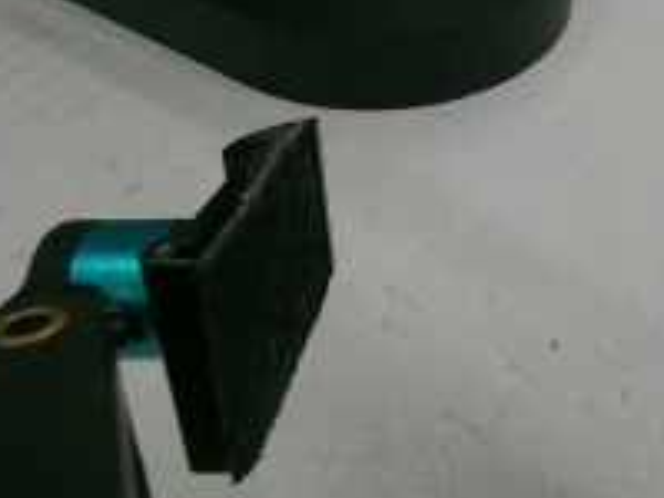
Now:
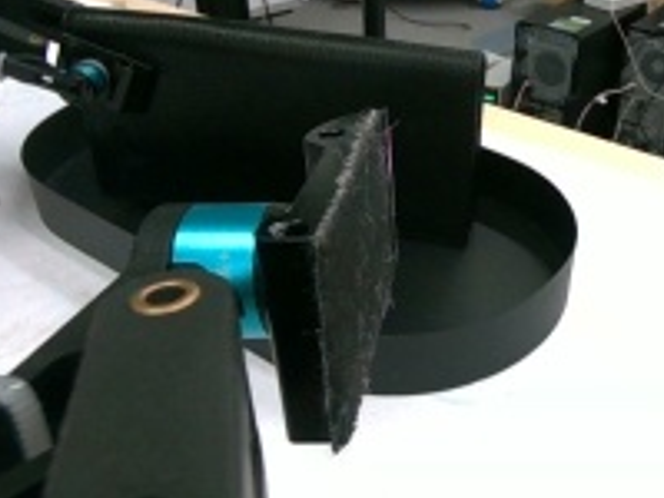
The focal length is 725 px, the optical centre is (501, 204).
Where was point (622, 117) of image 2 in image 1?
out of view
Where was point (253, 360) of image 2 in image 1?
[213, 77]
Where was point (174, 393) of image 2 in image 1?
on the gripper
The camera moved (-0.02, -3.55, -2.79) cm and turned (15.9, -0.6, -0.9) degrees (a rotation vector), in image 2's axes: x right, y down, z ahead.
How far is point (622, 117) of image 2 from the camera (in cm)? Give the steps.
Same point in image 1: out of view, so can't triangulate
Estimated depth: about 176.7 cm
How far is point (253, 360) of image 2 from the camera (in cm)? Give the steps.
Same point in image 1: (213, 77)
Lens distortion: small
With the camera's turn undone = (213, 77) rotated by (-15.9, 0.6, 0.9) degrees = (225, 275)
Shift in y = 275 - 360 = -85 px
Pixels from centre = 275 - 204 = 71 px
Depth = (focal length * move down - pixels from centre * move ahead) / shift = (725 * (-3.55) - 71 * (-2.79)) / (-85) = (-2573.75 - (-198.09)) / (-85) = -2375.66 / (-85) = 27.9 cm
